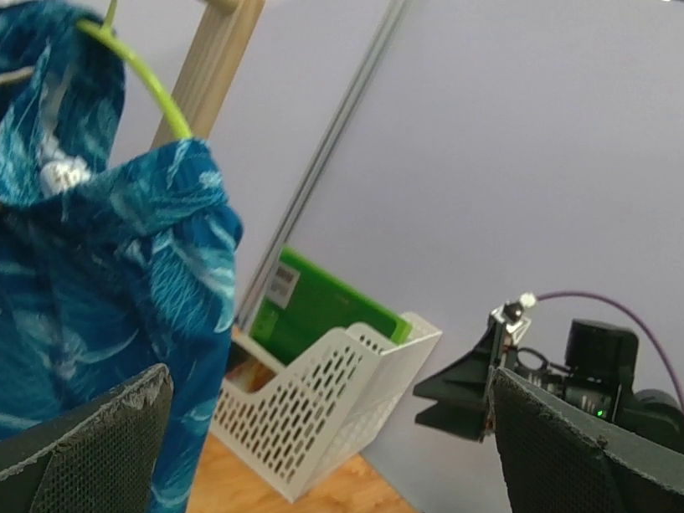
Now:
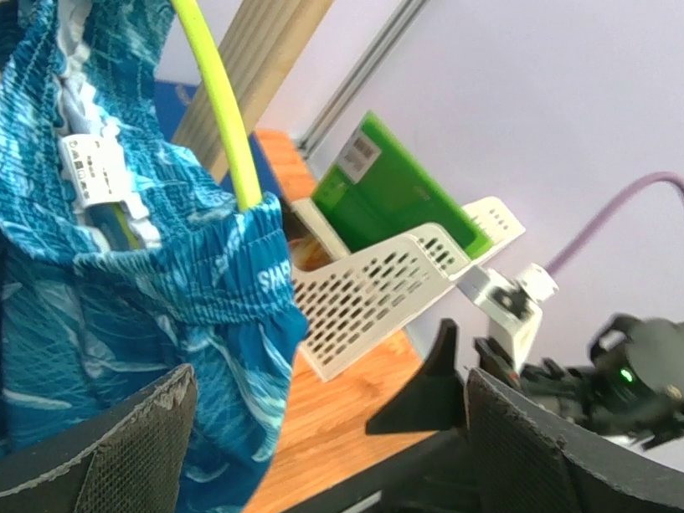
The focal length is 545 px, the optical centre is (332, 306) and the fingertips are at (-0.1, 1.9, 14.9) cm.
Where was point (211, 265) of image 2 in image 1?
[165, 173]
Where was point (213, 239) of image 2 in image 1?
[165, 153]
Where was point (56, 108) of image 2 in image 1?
[37, 157]
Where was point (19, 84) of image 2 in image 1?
[15, 127]
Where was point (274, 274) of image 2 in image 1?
[209, 177]
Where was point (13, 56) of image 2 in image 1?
[13, 105]
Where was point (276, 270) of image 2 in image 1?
[211, 176]
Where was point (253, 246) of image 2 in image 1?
[193, 158]
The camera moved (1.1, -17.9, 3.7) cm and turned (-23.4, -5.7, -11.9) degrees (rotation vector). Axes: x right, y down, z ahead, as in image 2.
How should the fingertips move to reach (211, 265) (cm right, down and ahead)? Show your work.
In image 1: (165, 173)
Lens distortion: small
With the camera's turn undone = (165, 173) rotated by (23.4, 5.7, 11.9) degrees = (255, -133)
Shift in y = -133 - 265 = -398 px
Pixels from centre = -133 - 306 = -439 px
Depth = (focal length * move down - pixels from centre * move ahead) / shift = (545 * (-17.9) - (-439) * 3.7) / (-398) = (-9755.5 - (-1624.3)) / (-398) = -8131.2 / (-398) = 20.4 cm
Right of the camera = (x - centre x) * depth / focal length = (211 - 332) * 20.4 / 545 = -4.5 cm
Down from the camera = (y - centre y) * depth / focal length = (265 - 306) * 20.4 / 545 = -1.5 cm
Offset = (right, down, depth) - fingertips = (-4.5, -1.5, 20.4) - (-0.1, 1.9, 14.9) = (-4.4, -3.4, 5.5) cm
Between the fingers? no
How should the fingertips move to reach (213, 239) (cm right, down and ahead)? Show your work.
In image 1: (165, 153)
Lens distortion: small
With the camera's turn undone = (165, 153) rotated by (23.4, 5.7, 11.9) degrees = (258, -163)
Shift in y = -163 - 239 = -402 px
Pixels from centre = -163 - 306 = -469 px
Depth = (focal length * move down - pixels from centre * move ahead) / shift = (545 * (-17.9) - (-469) * 3.7) / (-402) = (-9755.5 - (-1735.3)) / (-402) = -8020.2 / (-402) = 20.0 cm
Right of the camera = (x - centre x) * depth / focal length = (213 - 332) * 20.0 / 545 = -4.4 cm
Down from the camera = (y - centre y) * depth / focal length = (239 - 306) * 20.0 / 545 = -2.5 cm
Offset = (right, down, depth) - fingertips = (-4.4, -2.5, 20.0) - (-0.1, 1.9, 14.9) = (-4.3, -4.4, 5.1) cm
Between the fingers? no
